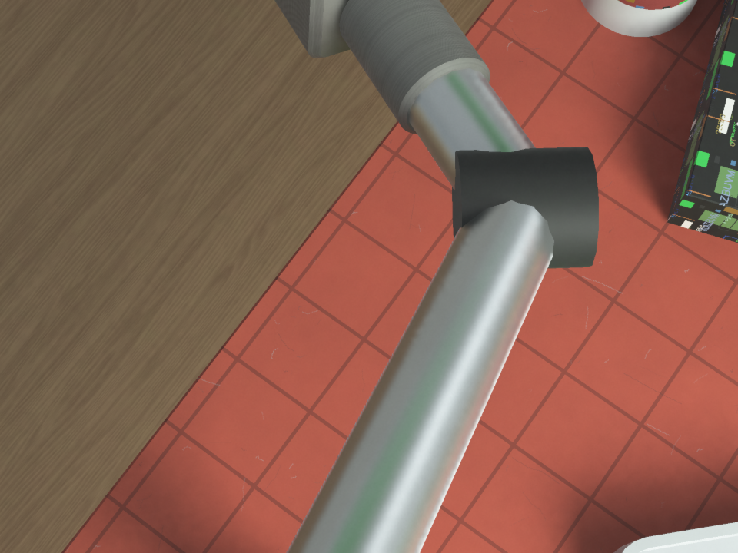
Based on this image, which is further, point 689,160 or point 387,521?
point 689,160

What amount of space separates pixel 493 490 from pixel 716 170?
0.250 m

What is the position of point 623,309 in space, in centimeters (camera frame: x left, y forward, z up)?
(-17.0, 84.0, -2.2)

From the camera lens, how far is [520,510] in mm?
802

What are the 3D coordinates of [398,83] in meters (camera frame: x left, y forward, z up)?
(-0.014, 0.588, 0.090)

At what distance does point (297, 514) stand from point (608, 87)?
14.37 inches

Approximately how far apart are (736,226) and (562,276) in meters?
0.118

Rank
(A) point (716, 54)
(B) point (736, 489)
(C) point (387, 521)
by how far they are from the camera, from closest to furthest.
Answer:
1. (C) point (387, 521)
2. (B) point (736, 489)
3. (A) point (716, 54)

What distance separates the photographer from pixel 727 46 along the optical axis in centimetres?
83.3

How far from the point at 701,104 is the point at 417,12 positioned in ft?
1.099

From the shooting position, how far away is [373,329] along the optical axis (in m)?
0.836

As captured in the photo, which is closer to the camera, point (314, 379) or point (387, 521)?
point (387, 521)

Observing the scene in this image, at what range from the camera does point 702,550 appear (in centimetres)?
79.2

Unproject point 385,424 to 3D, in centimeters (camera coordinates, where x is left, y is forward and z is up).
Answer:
(-0.6, 45.6, -5.4)

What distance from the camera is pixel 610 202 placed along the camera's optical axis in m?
0.861

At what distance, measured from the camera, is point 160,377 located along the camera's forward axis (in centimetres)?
160.8

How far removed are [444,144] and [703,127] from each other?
0.309m

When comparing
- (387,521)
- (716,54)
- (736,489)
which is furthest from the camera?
(716,54)

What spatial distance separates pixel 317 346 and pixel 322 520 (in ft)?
1.329

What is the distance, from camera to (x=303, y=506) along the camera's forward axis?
803mm

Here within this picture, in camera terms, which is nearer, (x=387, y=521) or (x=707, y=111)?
(x=387, y=521)

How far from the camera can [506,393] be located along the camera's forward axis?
82.3 centimetres

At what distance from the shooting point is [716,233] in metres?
0.847
